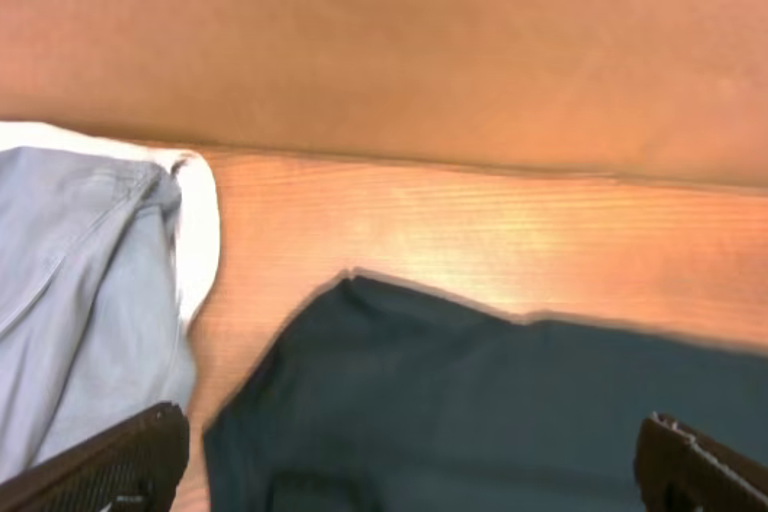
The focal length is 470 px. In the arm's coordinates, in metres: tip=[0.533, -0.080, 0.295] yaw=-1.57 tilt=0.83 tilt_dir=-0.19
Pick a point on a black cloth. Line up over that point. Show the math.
Black cloth: pixel (460, 415)
Spot straight below the gripper: (335, 434)
Gap right in the image ~ 0.103 m
Gap up in the image ~ 0.016 m
Image right, in the arm's axes = (cos(yaw), sin(yaw)) = (cos(-1.57), sin(-1.57)) = (0.001, -1.000)
Image up, in the arm's axes = (-sin(yaw), cos(yaw)) = (1.000, 0.001)
Move = gap right * image right + gap up * image up = 0.103 * (0.001, -1.000) + 0.016 * (1.000, 0.001) = (0.016, -0.103) m
Target = tip + move = (0.533, -0.080) + (0.016, -0.103) = (0.549, -0.183) m
Distance to move = sqrt(0.016**2 + (-0.103)**2) = 0.104 m
Lined up before moving (within 0.02 m)? 0.104 >= 0.02, so no
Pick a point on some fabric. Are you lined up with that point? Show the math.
Fabric: pixel (69, 351)
Spot straight below the gripper: (335, 434)
Gap right in the image ~ -0.158 m
Gap up in the image ~ 0.042 m
Image right, in the arm's axes = (cos(yaw), sin(yaw)) = (cos(-1.57), sin(-1.57)) = (0.001, -1.000)
Image up, in the arm's axes = (-sin(yaw), cos(yaw)) = (1.000, 0.001)
Move = gap right * image right + gap up * image up = -0.158 * (0.001, -1.000) + 0.042 * (1.000, 0.001) = (0.042, 0.158) m
Target = tip + move = (0.533, -0.080) + (0.042, 0.158) = (0.575, 0.078) m
Distance to move = sqrt(0.042**2 + 0.158**2) = 0.163 m
Lined up (within 0.02 m)? 0.163 >= 0.02, so no
